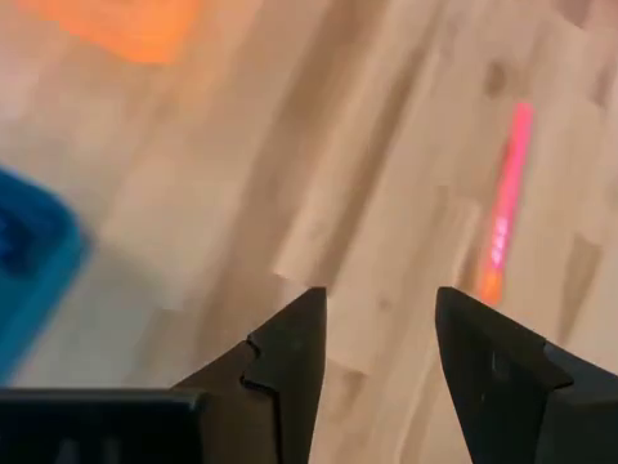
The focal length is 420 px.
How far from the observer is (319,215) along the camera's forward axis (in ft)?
0.971

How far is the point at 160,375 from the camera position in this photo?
0.859ft

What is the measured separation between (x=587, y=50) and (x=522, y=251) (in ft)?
0.702

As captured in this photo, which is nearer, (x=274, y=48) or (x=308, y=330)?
(x=308, y=330)

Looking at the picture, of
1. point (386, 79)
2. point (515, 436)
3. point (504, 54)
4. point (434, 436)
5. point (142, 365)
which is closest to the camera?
point (515, 436)

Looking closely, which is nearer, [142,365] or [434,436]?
[142,365]

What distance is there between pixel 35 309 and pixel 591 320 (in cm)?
40.7

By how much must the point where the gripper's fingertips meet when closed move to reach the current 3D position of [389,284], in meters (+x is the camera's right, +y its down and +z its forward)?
(0.038, 0.018, 0.191)

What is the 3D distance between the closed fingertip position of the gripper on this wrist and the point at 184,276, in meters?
0.192

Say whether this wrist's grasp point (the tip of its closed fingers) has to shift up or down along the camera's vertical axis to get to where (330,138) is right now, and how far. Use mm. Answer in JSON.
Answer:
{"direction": "up", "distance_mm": 88}

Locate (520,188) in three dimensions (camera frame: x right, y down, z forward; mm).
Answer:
(178, -36, 334)

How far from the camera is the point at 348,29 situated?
321 mm

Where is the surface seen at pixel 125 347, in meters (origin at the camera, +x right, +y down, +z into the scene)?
(-0.109, 0.069, 0.260)

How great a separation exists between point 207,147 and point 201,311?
0.353 ft

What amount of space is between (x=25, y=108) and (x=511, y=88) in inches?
14.12

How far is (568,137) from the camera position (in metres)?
0.352

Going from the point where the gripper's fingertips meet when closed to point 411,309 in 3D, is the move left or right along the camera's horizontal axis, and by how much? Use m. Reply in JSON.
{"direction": "right", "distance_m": 0.054}

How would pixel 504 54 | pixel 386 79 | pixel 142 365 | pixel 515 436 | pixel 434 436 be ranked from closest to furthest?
pixel 515 436 < pixel 142 365 < pixel 434 436 < pixel 386 79 < pixel 504 54

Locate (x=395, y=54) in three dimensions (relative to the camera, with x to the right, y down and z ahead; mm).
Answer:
(70, -141, 326)

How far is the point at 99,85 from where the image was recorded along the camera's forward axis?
279mm

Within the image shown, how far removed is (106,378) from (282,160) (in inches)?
6.85

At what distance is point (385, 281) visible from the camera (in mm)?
299

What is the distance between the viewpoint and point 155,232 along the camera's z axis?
273mm

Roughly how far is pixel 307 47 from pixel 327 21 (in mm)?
29

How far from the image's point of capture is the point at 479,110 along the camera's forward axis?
13.22 inches

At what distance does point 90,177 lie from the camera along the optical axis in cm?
27.0

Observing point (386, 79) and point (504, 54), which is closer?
point (386, 79)
